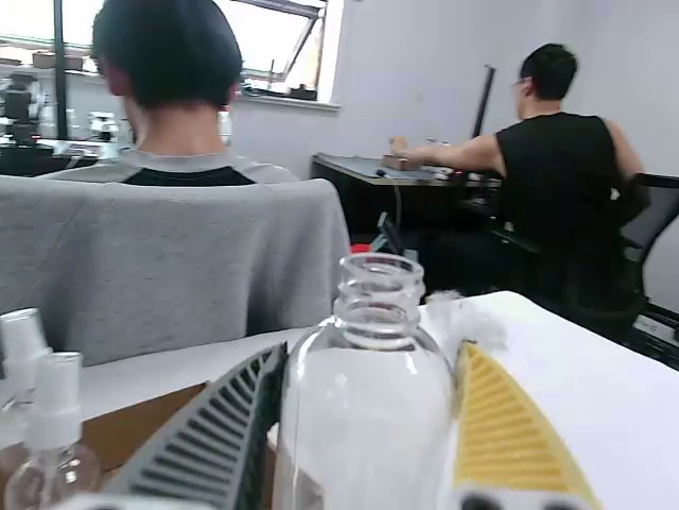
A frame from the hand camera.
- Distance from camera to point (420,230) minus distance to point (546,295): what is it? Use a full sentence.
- Compared with point (546,295), point (420,230) is farther from the lens by 62.7 cm.
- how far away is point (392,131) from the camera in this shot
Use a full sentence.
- The distance from the camera to point (392,131) is 279.6 cm.
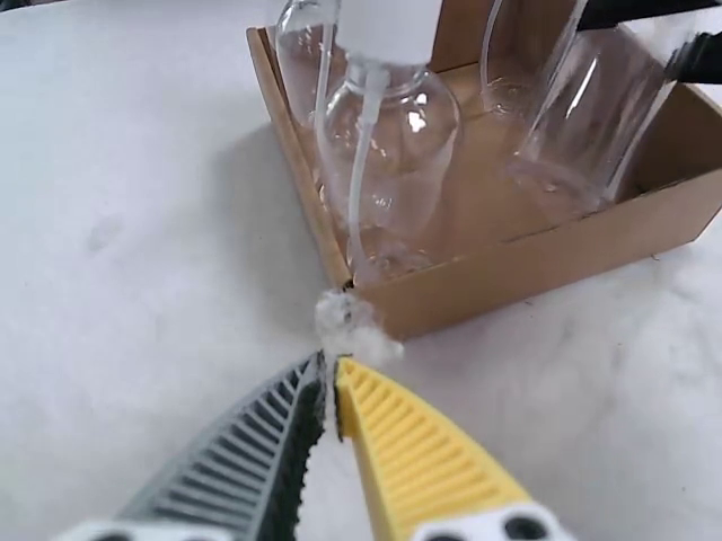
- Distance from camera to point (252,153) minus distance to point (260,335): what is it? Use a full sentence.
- Compared with point (260,335), point (252,153) is farther from the lens by 6.5 cm.
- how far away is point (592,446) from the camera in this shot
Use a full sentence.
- The distance from the camera to point (592,446) is 17.2 cm.
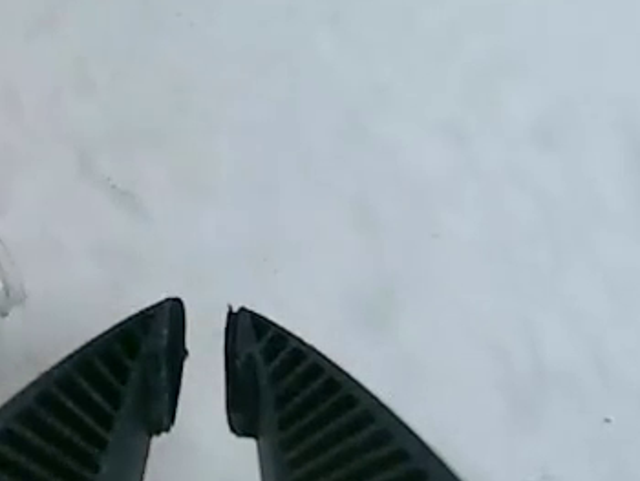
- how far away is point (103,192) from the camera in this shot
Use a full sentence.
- The distance from the camera to point (103,192) is 20.1 cm.
